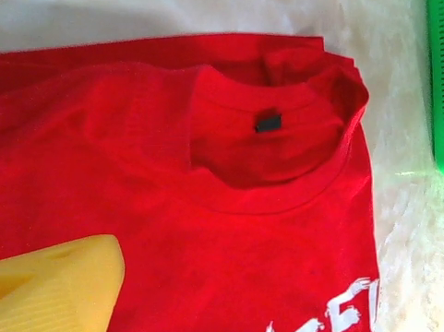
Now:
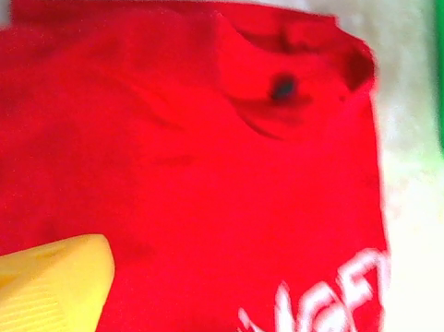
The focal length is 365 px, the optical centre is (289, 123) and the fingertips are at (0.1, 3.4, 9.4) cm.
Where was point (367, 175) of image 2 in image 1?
[359, 204]
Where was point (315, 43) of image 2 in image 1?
[300, 68]
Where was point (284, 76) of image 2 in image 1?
[268, 110]
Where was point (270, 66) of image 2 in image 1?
[252, 103]
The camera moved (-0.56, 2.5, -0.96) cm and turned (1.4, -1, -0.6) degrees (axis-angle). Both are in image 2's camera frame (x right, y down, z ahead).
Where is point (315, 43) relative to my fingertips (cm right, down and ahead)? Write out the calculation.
In image 1: (300, 68)
Lens distortion: small
With the camera's turn undone = (300, 68) rotated by (-1.4, 1, 0.6) degrees = (307, 77)
Disparity in y = 77 - 43 = 34 px
Pixels from centre = 77 - 123 = -46 px
Depth = (focal length * move down - pixels from centre * move ahead) / disparity = (365 * 2.5 - (-46) * (-0.96)) / 34 = (912.5 - 44.16) / 34 = 868.34 / 34 = 25.5 cm
Right of the camera = (x - centre x) * depth / focal length = (315 - 289) * 25.5 / 365 = 1.8 cm
Down from the camera = (y - centre y) * depth / focal length = (43 - 123) * 25.5 / 365 = -5.6 cm
Offset = (right, down, depth) - fingertips = (1.8, -5.6, 25.5) - (0.1, 3.4, 9.4) = (1.7, -9.0, 16.1) cm
Would closing now pinch that exact spot? no
